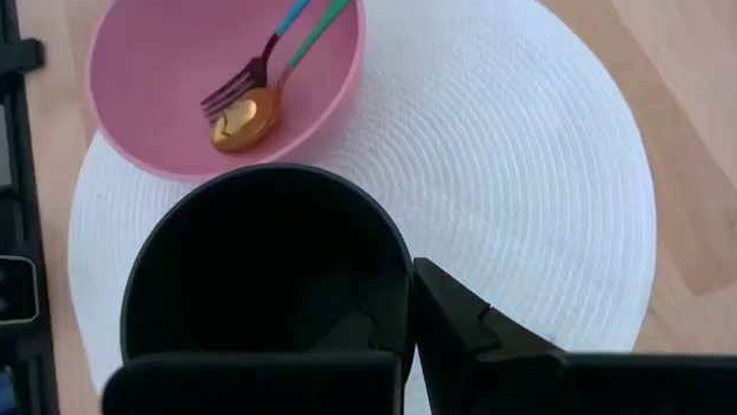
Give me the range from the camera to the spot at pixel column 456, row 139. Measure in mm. 228 mm
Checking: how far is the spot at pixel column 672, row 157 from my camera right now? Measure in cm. 20.9 cm
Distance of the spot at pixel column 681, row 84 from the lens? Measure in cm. 21.7 cm
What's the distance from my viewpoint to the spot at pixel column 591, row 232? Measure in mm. 204 mm
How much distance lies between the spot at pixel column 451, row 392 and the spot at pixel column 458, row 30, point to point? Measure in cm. 23.2 cm
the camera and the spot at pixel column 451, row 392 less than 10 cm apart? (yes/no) Yes
